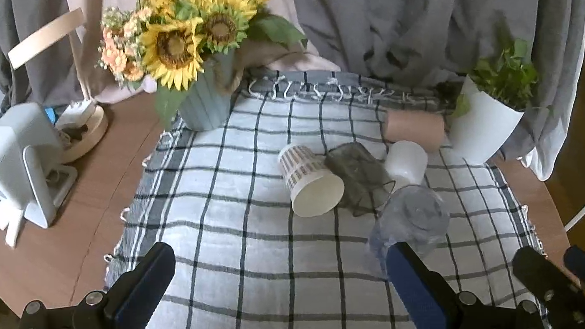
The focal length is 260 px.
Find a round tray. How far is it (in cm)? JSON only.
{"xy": [82, 134], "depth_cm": 42.7}
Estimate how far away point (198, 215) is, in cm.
34.2
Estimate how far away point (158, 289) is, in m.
0.085
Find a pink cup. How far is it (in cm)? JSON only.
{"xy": [415, 129], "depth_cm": 40.2}
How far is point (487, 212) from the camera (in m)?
0.336
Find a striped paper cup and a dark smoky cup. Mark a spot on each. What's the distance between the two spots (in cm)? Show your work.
Striped paper cup: pixel (310, 180), depth ≈ 30.4 cm
Dark smoky cup: pixel (356, 175), depth ≈ 33.8 cm
Difference in the image plane ≈ 6.8 cm
Depth difference = 33.8 − 30.4 = 3.4 cm
Total distance = √(difference in the image plane² + depth difference²) = √(6.8² + 3.4²) = 7.6 cm
